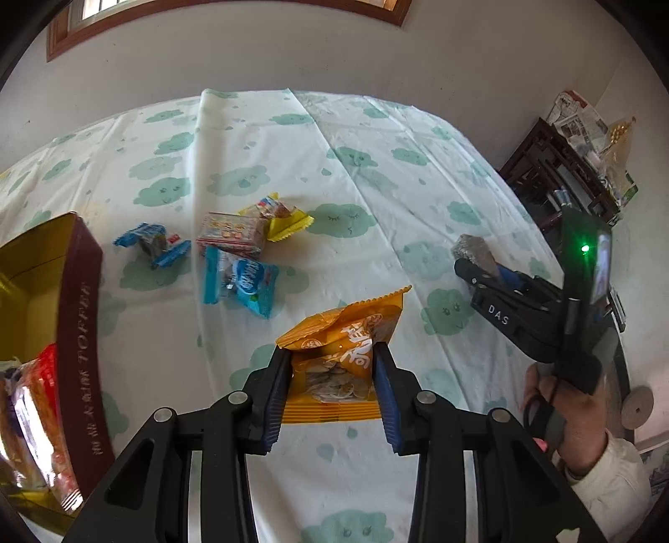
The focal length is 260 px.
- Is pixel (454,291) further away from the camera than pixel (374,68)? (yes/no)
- No
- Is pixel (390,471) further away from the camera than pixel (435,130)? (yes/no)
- No
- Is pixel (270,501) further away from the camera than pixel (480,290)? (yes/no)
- No
